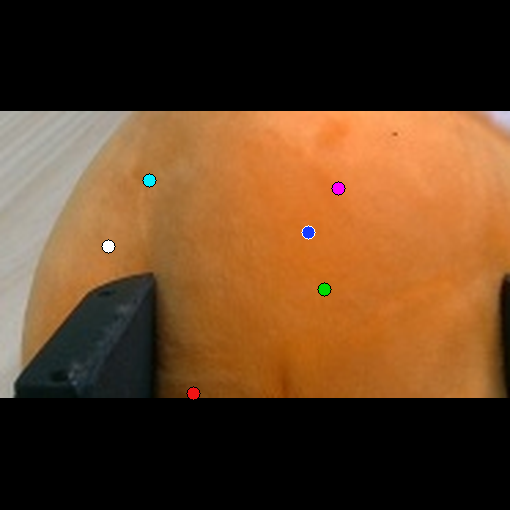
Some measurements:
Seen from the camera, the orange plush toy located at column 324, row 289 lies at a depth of 0.085 meters.
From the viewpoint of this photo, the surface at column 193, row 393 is 0.088 meters away.
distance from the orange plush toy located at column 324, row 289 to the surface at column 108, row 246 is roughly 0.036 meters
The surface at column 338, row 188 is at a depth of 0.087 meters.
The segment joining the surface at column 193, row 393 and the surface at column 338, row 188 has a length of 0.037 meters.
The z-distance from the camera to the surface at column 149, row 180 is 0.094 meters.
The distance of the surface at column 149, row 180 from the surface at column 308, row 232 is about 0.027 meters.
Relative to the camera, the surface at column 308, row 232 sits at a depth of 0.085 meters.
